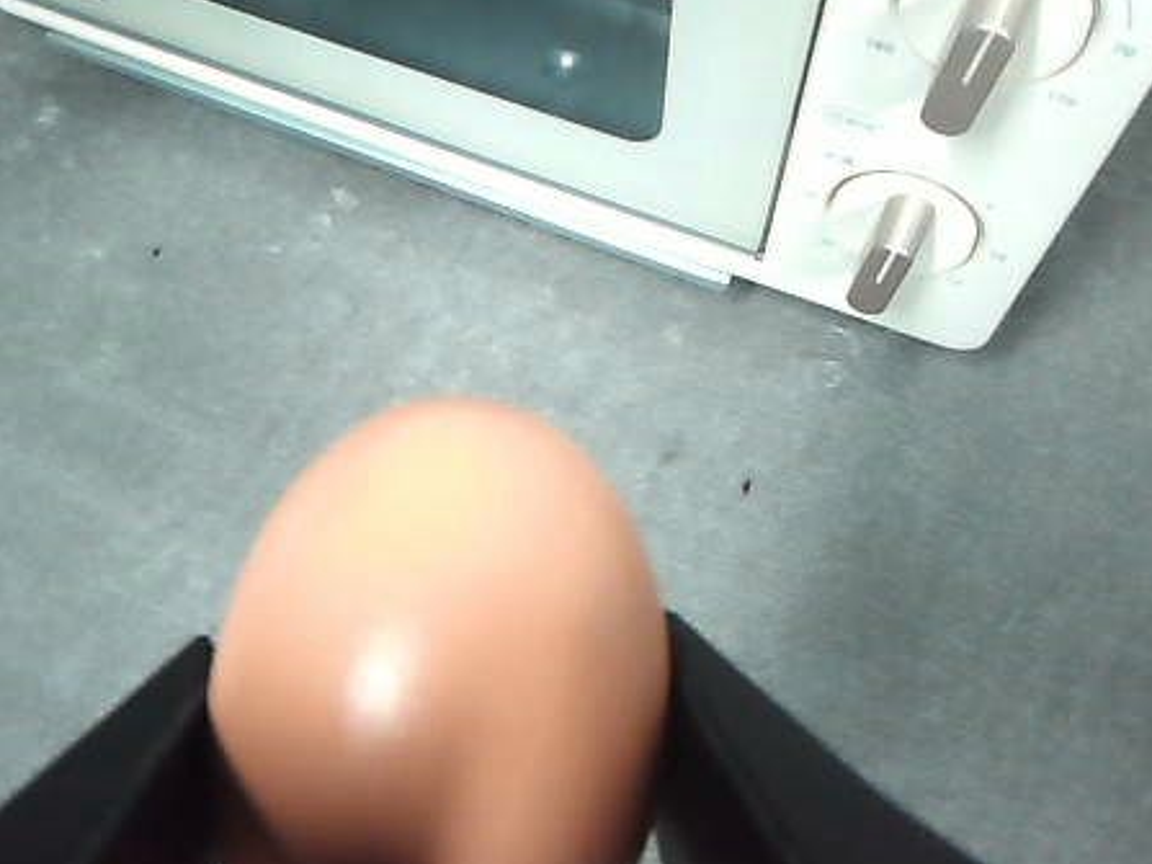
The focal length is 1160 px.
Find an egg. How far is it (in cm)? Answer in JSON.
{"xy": [441, 671], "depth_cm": 8.7}
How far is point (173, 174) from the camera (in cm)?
42.6
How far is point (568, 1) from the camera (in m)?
0.416
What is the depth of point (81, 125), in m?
0.441
